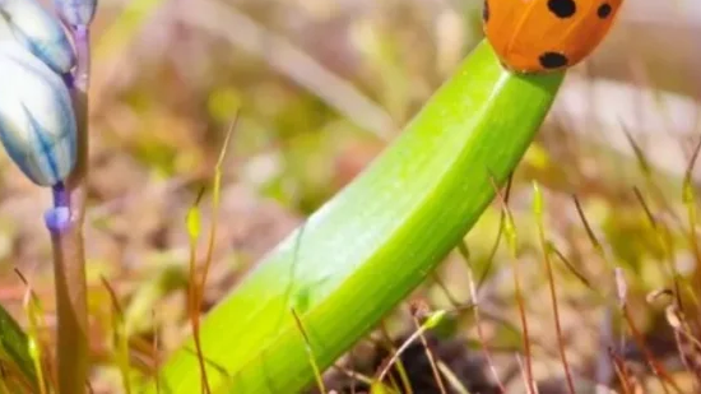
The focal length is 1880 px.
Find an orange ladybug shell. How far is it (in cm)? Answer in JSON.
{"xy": [551, 1], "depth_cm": 8.2}
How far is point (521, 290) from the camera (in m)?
0.108
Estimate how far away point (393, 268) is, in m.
0.085
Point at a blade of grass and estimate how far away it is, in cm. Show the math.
Location: (368, 237)
Endpoints: (165, 390), (561, 73)
Size in pixels = sqrt((561 - 165)^2 + (390 - 73)^2) = 507 px
Real size ≈ 2.3 cm
Depth = focal length * real size / size in pixels = 1880 * 2.3 / 507 = 8.5 cm
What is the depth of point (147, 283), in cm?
11.0
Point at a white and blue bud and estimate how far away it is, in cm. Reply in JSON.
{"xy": [28, 111], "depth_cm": 8.1}
